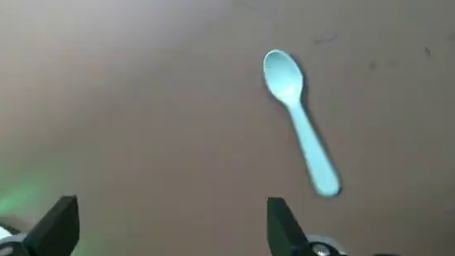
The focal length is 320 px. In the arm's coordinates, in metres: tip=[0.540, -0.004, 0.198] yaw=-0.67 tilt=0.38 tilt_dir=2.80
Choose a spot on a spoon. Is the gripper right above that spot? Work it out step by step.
Spoon: at (283, 74)
Spot straight below the gripper: (250, 100)
Offset right in the picture ≈ 0.032 m
Offset up in the picture ≈ 0.028 m
Picture right, in the arm's axes = (cos(yaw), sin(yaw)) = (cos(-0.67), sin(-0.67)) = (0.784, -0.621)
Picture up, in the arm's axes = (-sin(yaw), cos(yaw)) = (0.621, 0.784)
Move = offset right × picture right + offset up × picture up = 0.032 × (0.784, -0.621) + 0.028 × (0.621, 0.784) = (0.042, 0.002) m
Goal = tip + move = (0.540, -0.004) + (0.042, 0.002) = (0.582, -0.002) m
Length of the move = √(0.042² + 0.002²) = 0.042 m
Lined up (within 0.02 m)? 0.042 ≥ 0.02, so no
